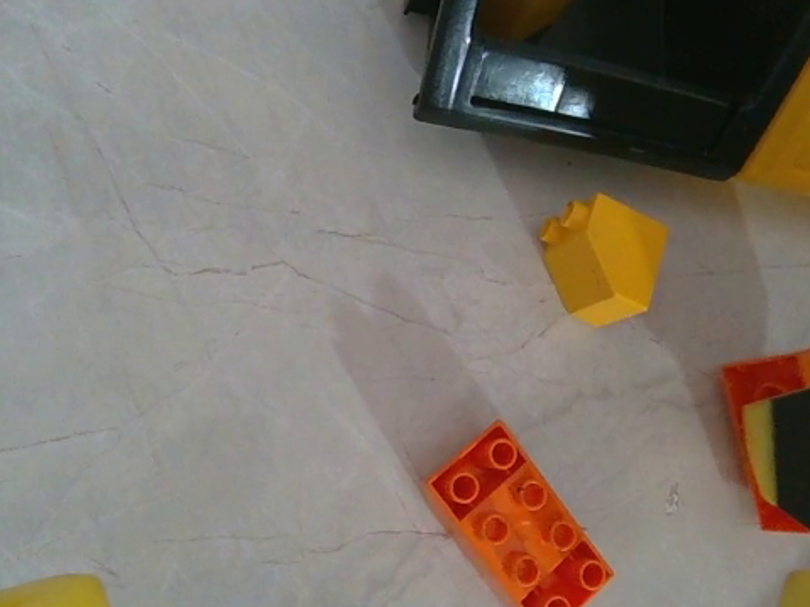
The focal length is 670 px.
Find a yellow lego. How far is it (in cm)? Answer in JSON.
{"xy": [606, 249], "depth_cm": 21.4}
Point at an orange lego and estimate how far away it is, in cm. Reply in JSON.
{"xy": [492, 499], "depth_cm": 20.4}
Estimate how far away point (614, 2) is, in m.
0.27
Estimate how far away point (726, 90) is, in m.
0.23
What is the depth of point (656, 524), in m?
0.24
